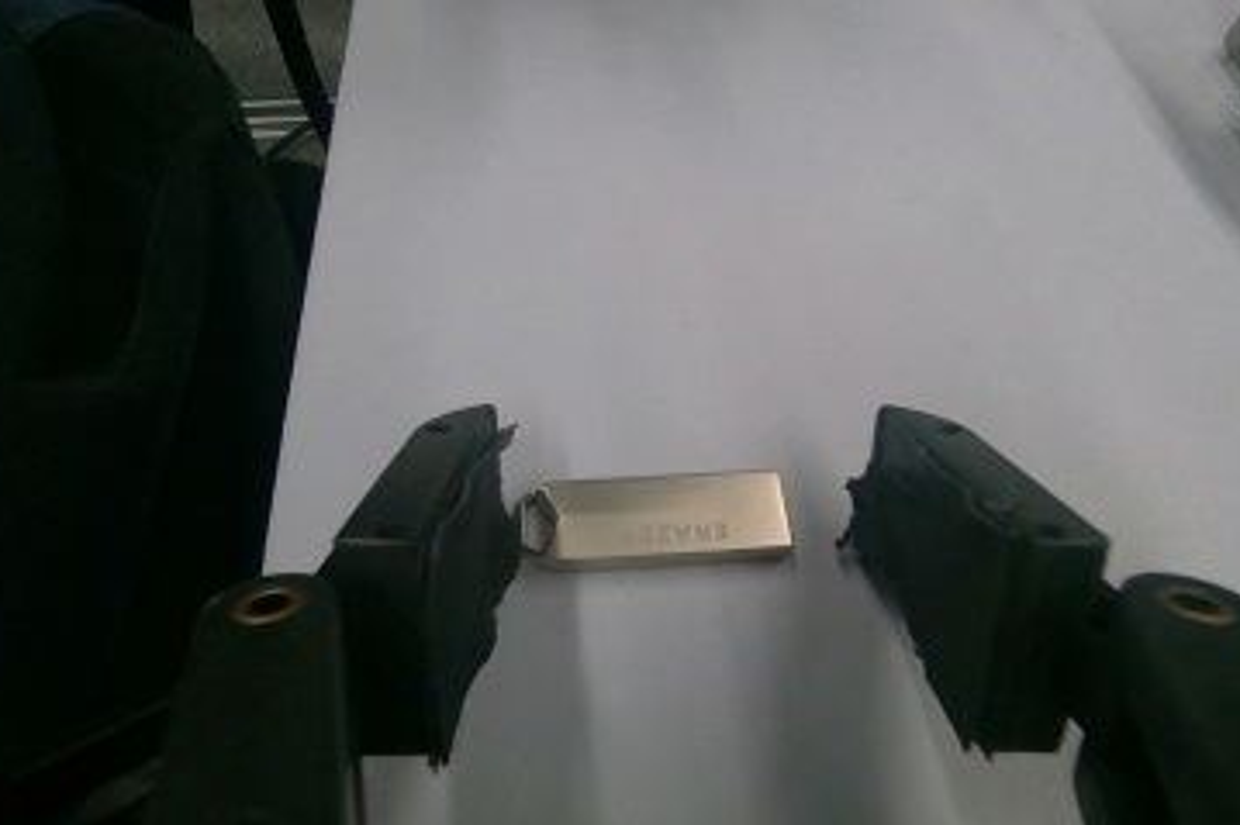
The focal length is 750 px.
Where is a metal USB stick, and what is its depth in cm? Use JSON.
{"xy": [664, 519], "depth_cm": 10.8}
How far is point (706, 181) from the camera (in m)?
0.145
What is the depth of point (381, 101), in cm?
15.5
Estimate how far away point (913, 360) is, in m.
0.125
